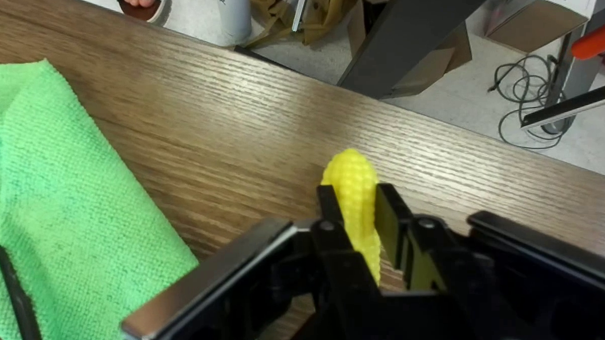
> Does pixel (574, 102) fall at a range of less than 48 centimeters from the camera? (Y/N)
Y
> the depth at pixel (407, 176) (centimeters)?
about 23.4 centimeters
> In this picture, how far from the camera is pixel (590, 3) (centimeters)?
about 94.2 centimeters
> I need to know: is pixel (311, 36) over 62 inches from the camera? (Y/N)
N
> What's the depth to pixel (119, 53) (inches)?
about 8.9 inches
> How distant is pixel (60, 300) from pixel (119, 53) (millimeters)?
about 145 millimeters
